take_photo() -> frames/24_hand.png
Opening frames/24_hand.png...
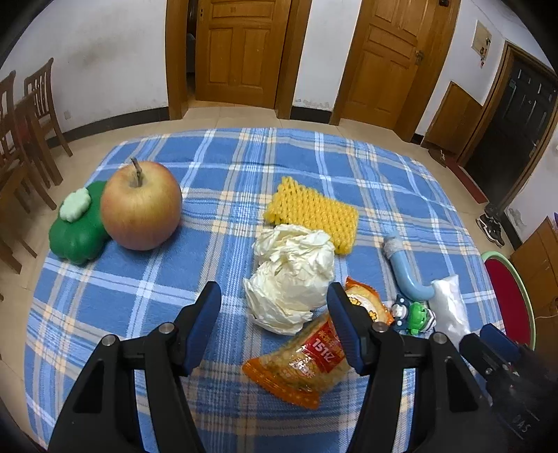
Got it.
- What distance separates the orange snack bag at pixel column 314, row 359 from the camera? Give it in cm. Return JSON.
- {"answer_cm": 10.6}
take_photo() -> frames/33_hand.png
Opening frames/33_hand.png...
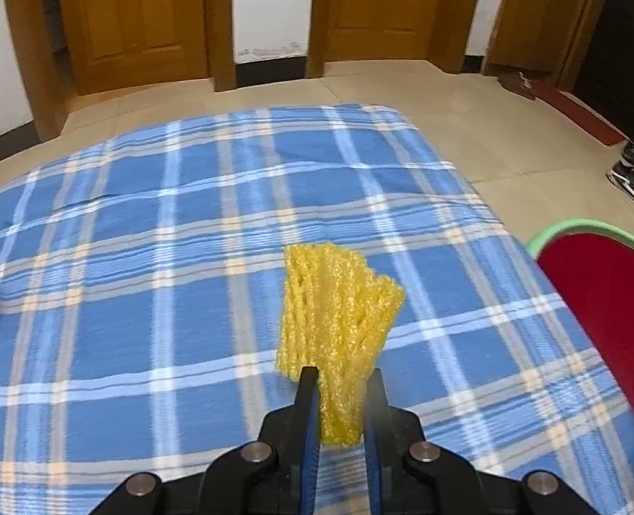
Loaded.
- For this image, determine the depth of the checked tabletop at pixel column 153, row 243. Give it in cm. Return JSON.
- {"answer_cm": 24.0}
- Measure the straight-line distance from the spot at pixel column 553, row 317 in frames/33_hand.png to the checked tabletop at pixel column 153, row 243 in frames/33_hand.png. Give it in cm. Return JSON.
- {"answer_cm": 27.1}
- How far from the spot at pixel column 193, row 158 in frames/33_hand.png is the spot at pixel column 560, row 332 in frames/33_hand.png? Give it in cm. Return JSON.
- {"answer_cm": 30.7}
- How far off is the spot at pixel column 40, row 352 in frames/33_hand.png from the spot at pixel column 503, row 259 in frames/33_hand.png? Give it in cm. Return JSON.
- {"answer_cm": 31.0}
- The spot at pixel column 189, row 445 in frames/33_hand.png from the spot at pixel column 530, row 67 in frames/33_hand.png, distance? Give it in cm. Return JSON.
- {"answer_cm": 283.3}
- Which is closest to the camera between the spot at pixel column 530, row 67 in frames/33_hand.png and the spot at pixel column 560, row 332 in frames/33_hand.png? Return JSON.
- {"answer": "spot at pixel column 560, row 332 in frames/33_hand.png"}
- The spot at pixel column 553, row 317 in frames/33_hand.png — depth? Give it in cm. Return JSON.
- {"answer_cm": 21.3}
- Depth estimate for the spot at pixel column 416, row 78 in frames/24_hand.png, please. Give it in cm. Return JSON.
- {"answer_cm": 137.4}
